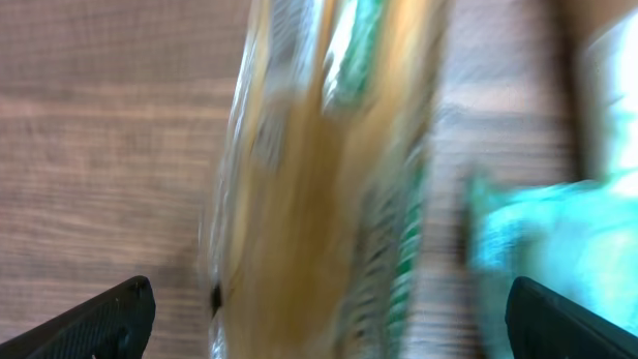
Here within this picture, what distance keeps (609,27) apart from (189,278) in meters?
0.18

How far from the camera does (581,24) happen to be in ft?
0.37

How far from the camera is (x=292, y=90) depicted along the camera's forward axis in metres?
0.12

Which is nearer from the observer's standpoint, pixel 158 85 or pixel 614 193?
pixel 614 193

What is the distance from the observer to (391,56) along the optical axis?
121 mm

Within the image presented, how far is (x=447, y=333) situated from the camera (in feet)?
0.41

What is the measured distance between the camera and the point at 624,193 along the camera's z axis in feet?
0.35

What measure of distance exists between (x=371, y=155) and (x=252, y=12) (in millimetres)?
71

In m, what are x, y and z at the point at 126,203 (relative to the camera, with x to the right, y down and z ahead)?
(-0.078, 0.010, 0.137)

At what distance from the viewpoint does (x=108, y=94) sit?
13.6 centimetres

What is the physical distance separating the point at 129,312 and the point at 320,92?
0.09 meters

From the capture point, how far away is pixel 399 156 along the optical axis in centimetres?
12.2

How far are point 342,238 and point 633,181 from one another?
0.10 metres

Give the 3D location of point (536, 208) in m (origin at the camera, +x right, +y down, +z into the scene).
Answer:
(0.075, 0.010, 0.114)

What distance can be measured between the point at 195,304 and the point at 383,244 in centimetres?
7.8

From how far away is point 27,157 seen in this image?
141 millimetres

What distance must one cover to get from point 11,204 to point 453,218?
0.590 feet

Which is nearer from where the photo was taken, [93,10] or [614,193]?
[614,193]

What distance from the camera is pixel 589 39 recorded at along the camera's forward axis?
0.11 m

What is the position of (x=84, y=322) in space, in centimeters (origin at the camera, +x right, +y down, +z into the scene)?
(-4.8, 2.9, 6.8)
